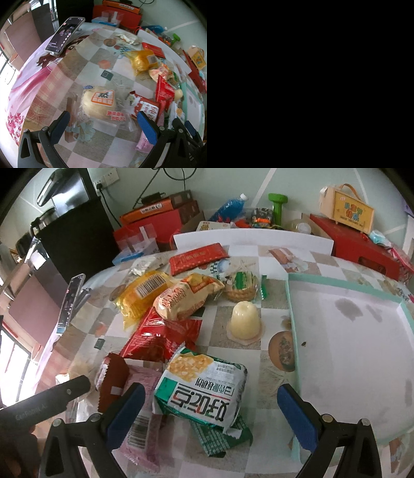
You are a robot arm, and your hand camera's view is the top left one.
Measured from the camera, the wrapped bun at (99, 103) is 10.1 cm away.
The spot at (160, 36) appears at a camera distance of 35.3 cm.
The camera's distance to the spot at (66, 27) comes out to 18.4 cm.
The camera's distance to the spot at (127, 24) comes out to 34.0 cm.
